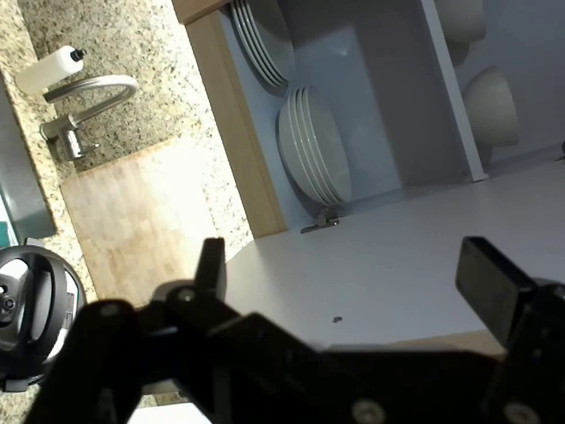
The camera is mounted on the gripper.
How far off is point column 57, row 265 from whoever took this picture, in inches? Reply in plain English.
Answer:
The distance between the lens and point column 57, row 265 is 28.8 in.
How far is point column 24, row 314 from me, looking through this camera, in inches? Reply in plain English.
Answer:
The range from the camera to point column 24, row 314 is 26.2 in.
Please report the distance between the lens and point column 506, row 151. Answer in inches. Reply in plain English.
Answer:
From the lens, point column 506, row 151 is about 32.9 in away.
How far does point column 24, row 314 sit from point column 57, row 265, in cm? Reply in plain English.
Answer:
Straight-line distance, point column 57, row 265 to point column 24, row 314: 9.8 cm.
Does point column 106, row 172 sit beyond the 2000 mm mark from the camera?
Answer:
no
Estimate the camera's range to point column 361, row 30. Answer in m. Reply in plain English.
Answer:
In camera coordinates, point column 361, row 30 has a depth of 0.884 m.
